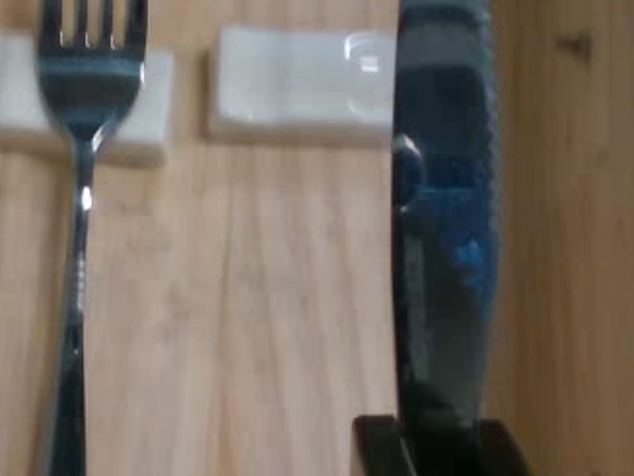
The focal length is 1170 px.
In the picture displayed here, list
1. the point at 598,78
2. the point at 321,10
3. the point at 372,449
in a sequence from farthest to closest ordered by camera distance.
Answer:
the point at 321,10 → the point at 598,78 → the point at 372,449

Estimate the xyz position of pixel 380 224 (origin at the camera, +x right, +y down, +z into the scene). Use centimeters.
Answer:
(2.0, -0.4, 36.9)

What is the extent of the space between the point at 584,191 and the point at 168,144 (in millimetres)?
125

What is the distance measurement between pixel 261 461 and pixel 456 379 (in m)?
0.181

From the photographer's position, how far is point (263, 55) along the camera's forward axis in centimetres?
36.5

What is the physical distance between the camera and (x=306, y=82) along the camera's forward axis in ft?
1.195

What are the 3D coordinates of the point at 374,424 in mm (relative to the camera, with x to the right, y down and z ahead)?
(9, 29, 180)

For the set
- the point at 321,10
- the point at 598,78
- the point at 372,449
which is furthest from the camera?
the point at 321,10

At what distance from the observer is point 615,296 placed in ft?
1.046

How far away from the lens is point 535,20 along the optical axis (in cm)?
38.7

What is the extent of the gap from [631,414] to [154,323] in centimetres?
13.7

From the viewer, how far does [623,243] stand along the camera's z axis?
1.046 ft

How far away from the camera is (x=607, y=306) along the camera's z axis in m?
0.323

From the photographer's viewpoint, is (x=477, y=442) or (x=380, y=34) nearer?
(x=477, y=442)

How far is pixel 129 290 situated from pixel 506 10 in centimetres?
15.3

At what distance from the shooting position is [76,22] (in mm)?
354

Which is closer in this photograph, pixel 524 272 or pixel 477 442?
pixel 477 442

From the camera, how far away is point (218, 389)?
1.150 feet

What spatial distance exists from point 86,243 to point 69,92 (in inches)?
1.80

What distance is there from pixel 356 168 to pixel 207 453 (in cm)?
10.1

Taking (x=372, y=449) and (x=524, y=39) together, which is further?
(x=524, y=39)

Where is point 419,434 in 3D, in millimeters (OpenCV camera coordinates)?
(15, 29, 175)

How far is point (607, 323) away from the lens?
32.2 cm
